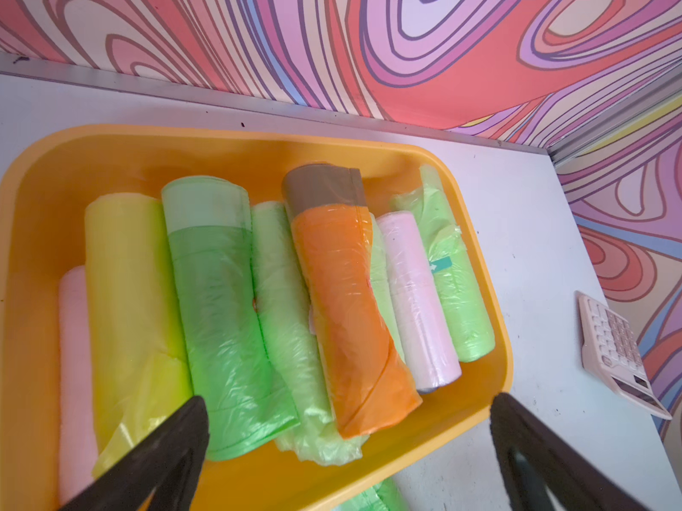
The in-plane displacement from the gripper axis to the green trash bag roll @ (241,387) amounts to 0.057 meters left and 0.044 meters down.
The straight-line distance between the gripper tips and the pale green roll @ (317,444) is 0.082 meters.
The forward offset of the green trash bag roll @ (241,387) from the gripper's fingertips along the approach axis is 0.045 meters.
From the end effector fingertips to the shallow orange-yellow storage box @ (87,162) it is 0.224 meters.
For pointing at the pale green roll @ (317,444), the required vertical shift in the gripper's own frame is down.
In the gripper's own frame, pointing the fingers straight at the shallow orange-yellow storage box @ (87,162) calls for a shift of 0.173 meters left and 0.051 meters up.
